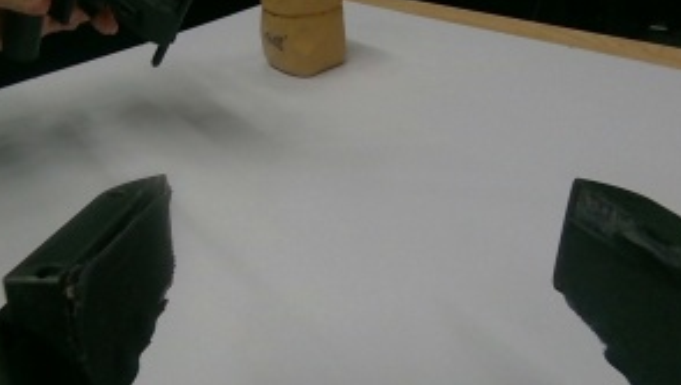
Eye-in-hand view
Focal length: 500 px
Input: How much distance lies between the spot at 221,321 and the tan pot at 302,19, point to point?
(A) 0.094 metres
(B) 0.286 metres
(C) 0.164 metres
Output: (B) 0.286 metres
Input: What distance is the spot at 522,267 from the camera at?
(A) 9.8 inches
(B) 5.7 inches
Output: (A) 9.8 inches
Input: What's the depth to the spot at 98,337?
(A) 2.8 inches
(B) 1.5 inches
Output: (A) 2.8 inches
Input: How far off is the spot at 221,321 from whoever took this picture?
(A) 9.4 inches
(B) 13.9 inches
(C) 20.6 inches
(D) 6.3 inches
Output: (A) 9.4 inches
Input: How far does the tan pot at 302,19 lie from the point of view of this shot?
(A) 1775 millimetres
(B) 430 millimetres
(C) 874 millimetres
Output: (B) 430 millimetres
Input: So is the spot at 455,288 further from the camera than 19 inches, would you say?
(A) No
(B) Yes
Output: (A) No
